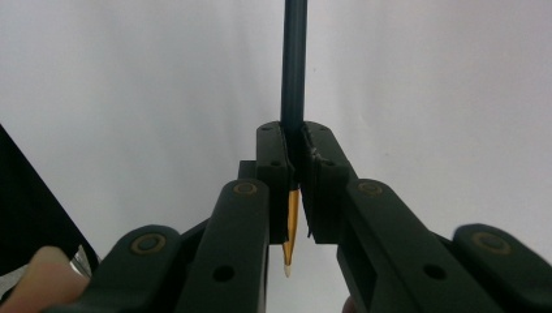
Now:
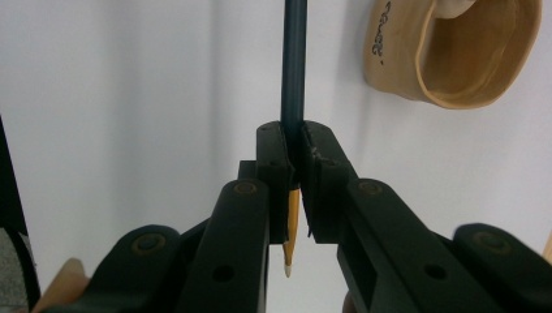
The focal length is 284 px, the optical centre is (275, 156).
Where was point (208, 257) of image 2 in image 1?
on the gripper
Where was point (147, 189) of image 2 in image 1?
[175, 124]
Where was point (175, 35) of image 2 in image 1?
out of view
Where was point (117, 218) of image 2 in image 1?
[158, 176]
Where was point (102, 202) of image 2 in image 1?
[132, 162]
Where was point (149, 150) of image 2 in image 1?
[154, 67]
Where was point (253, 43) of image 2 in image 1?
out of view
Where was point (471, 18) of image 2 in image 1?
out of view
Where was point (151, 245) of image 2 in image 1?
on the gripper
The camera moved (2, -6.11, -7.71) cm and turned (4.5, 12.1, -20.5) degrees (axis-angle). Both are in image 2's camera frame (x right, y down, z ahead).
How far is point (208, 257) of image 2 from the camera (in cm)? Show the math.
Same point in image 1: it moves with the camera, so can't triangulate
Estimated depth ≈ 5.5 cm
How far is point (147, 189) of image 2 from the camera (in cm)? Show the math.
Same point in image 1: (175, 124)
Lens distortion: small
With the camera's turn undone = (175, 124) rotated by (-4.5, -12.1, 20.5) degrees = (120, 97)
Disparity in y = 97 - 189 = -92 px
Pixels from centre = 97 - 156 = -59 px
Depth = (focal length * move down - pixels from centre * move ahead) / disparity = (284 * (-6.11) - (-59) * (-7.71)) / (-92) = (-1735.24 - 454.89) / (-92) = -2190.13 / (-92) = 23.8 cm
